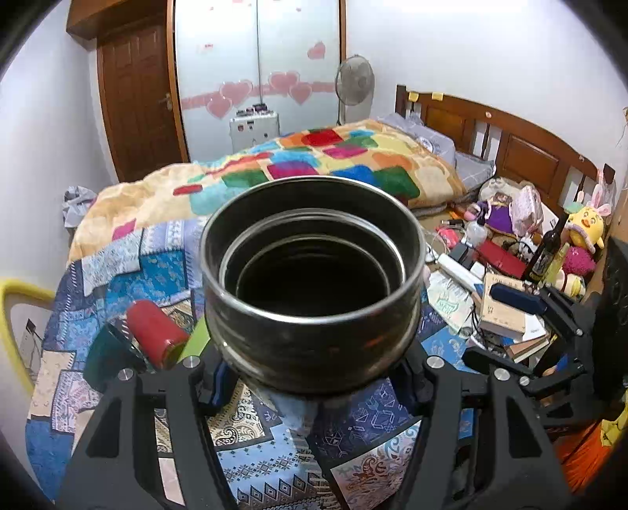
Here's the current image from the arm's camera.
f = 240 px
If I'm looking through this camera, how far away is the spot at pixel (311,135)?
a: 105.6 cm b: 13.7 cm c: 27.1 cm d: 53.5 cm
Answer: a
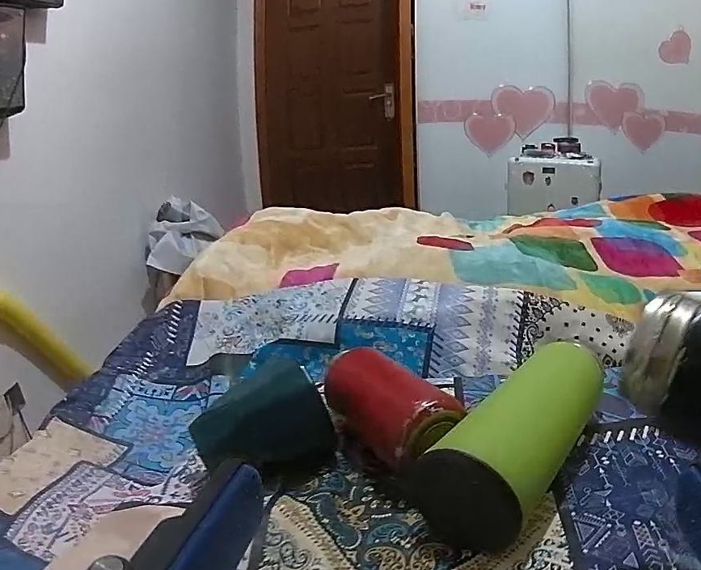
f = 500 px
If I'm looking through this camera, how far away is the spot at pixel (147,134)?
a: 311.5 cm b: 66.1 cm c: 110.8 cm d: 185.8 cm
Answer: d
